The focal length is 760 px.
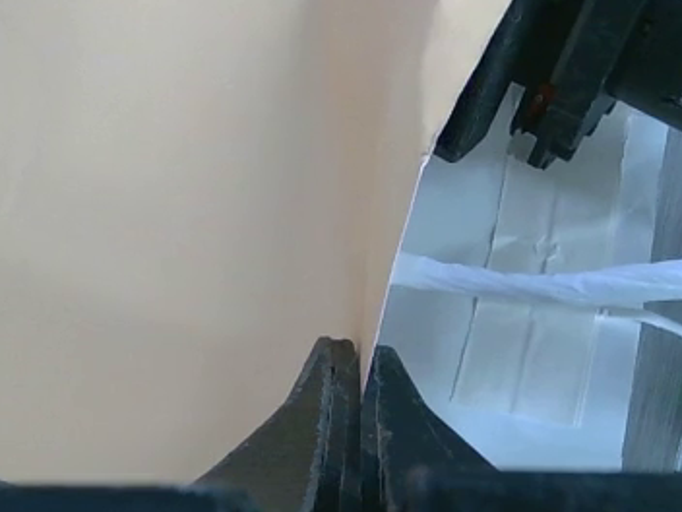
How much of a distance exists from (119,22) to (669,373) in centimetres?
38.1

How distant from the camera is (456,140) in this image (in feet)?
0.70

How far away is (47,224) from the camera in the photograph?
25.3 cm

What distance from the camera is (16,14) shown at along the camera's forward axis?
0.25 meters

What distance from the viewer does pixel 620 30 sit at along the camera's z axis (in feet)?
0.58

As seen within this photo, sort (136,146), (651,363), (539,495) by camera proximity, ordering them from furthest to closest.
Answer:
(651,363) > (136,146) > (539,495)

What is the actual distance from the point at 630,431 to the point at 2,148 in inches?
14.68

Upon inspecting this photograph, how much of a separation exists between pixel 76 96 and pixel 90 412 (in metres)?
0.10

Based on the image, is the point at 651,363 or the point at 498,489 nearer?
the point at 498,489

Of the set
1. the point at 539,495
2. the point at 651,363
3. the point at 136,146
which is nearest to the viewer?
the point at 539,495

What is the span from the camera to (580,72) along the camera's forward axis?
187mm

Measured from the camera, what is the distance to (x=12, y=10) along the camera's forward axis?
0.813ft

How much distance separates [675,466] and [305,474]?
17.33 inches

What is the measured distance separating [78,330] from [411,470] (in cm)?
19.1

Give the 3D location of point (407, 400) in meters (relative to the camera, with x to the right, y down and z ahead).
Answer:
(0.010, 0.020, 0.108)

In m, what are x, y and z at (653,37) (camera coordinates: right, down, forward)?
(0.076, -0.053, 0.182)

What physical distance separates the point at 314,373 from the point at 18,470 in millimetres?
171

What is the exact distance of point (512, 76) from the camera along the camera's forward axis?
20.3 centimetres

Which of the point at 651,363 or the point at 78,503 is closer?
the point at 78,503

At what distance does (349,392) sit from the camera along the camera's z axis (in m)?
0.11

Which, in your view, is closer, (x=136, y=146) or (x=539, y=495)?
(x=539, y=495)

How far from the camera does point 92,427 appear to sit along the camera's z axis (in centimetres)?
24.6

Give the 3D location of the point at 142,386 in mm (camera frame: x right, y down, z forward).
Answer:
(-63, 42, 244)
